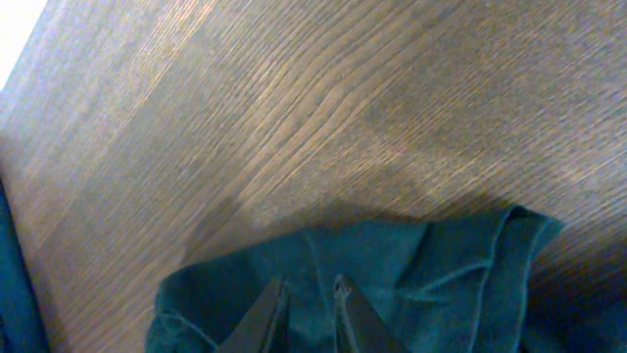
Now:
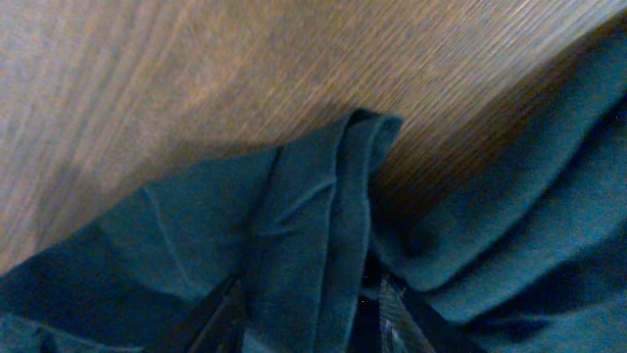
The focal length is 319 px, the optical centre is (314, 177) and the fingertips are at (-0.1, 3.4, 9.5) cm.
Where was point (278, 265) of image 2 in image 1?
[422, 331]
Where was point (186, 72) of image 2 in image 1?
[356, 146]
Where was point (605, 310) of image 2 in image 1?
out of view
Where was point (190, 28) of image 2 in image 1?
[367, 113]
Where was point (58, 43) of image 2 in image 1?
[255, 105]
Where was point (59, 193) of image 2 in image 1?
[217, 220]
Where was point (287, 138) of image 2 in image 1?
[436, 216]
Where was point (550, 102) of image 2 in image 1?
out of view
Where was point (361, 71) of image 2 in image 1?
[520, 172]
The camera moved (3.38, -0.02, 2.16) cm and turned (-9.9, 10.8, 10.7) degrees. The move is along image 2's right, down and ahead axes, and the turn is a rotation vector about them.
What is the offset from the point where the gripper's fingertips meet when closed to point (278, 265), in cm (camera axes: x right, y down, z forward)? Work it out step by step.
Same point in image 1: (422, 331)
Lens distortion: small
Without the rotation = (422, 331) rotated by (9.9, -10.8, -10.7) degrees = (373, 248)
Disparity in x = 373 - 278 = 95 px
Pixels from centre = 373 - 314 = 59 px
Depth = (focal length · move right - pixels from centre · move ahead) / disparity = (319 · 3.38 - 59 · 2.16) / 95 = (1078.22 - 127.44) / 95 = 950.78 / 95 = 10.0 cm
Right of the camera = (x - centre x) · depth / focal length = (278 - 314) · 10.0 / 319 = -1.1 cm
Down from the camera = (y - centre y) · depth / focal length = (265 - 177) · 10.0 / 319 = 2.8 cm
From the fingertips = (right, down, depth) - fingertips = (-1.1, 2.8, 10.0) - (-0.1, 3.4, 9.5) = (-1.0, -0.6, 0.5) cm
Between the fingers? maybe
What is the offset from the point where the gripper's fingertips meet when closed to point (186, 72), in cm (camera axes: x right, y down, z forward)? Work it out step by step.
Same point in image 1: (356, 146)
Lens distortion: small
Without the rotation = (356, 146) rotated by (9.9, -10.8, -10.7) degrees = (284, 87)
Disparity in x = 284 - 186 = 98 px
Pixels from centre = 284 - 314 = -30 px
Depth = (focal length · move right - pixels from centre · move ahead) / disparity = (319 · 3.38 - (-30) · 2.16) / 98 = (1078.22 - (-64.8)) / 98 = 1143.02 / 98 = 11.7 cm
Right of the camera = (x - centre x) · depth / focal length = (186 - 314) · 11.7 / 319 = -4.7 cm
Down from the camera = (y - centre y) · depth / focal length = (72 - 177) · 11.7 / 319 = -3.9 cm
From the fingertips = (right, down, depth) - fingertips = (-4.7, -3.9, 11.7) - (-0.1, 3.4, 9.5) = (-4.6, -7.3, 2.2) cm
Between the fingers? no
